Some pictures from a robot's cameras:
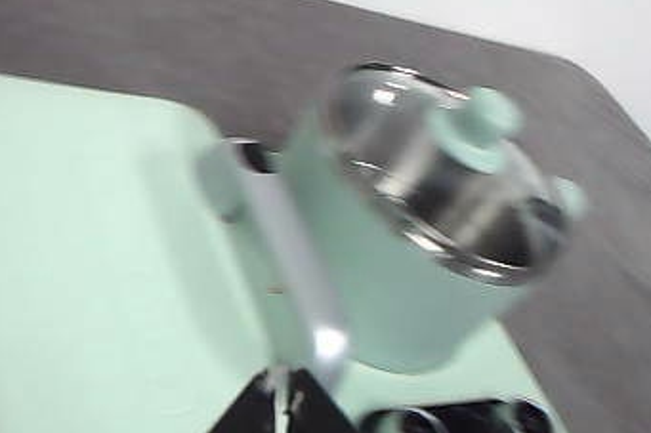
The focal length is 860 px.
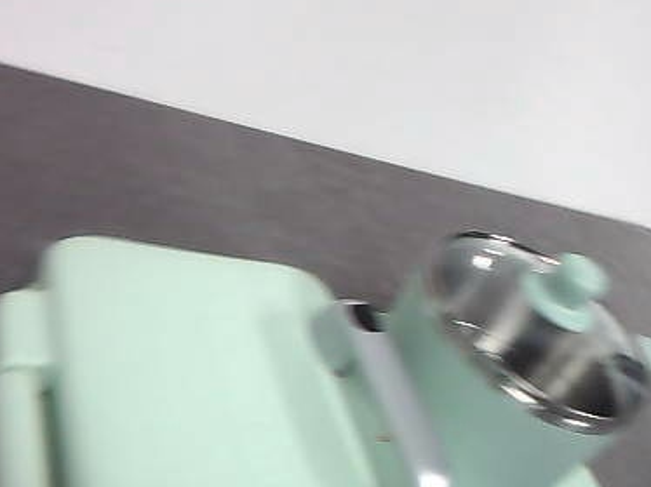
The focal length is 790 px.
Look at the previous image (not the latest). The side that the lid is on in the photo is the right.
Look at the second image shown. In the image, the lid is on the right.
